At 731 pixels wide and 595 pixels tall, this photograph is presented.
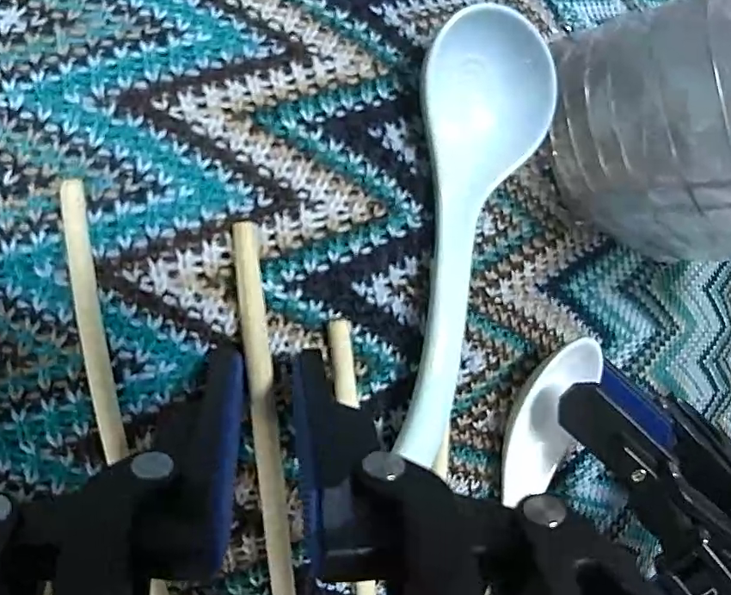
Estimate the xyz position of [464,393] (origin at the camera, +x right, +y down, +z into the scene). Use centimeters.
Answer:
(3.1, 3.0, 16.1)

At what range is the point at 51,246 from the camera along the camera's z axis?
9.7 centimetres

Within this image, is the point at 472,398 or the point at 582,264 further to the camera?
the point at 582,264

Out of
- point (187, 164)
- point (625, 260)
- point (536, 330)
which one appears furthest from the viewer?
point (625, 260)

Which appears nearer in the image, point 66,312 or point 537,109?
point 66,312

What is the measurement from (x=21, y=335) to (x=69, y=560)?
0.06 meters

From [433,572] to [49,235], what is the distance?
9.7 centimetres

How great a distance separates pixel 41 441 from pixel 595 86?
186 mm

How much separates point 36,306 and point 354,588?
0.388 feet

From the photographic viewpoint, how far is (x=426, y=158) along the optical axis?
0.493ft

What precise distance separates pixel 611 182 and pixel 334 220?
0.323 feet

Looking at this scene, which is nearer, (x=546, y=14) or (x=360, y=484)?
(x=360, y=484)

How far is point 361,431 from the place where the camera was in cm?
9.9

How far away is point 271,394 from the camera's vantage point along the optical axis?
0.12 meters

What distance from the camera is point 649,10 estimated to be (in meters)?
0.14

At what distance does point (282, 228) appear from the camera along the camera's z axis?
0.415 feet

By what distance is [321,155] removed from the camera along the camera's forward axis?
13.1cm

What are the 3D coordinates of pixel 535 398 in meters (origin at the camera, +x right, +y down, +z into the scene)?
(0.056, 0.033, 0.164)

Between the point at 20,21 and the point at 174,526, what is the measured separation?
111 mm

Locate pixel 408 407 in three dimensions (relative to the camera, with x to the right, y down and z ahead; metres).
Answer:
(0.013, 0.032, 0.149)

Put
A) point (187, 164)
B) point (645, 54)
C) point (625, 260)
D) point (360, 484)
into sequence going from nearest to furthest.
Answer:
1. point (360, 484)
2. point (187, 164)
3. point (645, 54)
4. point (625, 260)

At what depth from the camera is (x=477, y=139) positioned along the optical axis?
0.15 meters

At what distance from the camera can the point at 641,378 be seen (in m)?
0.23
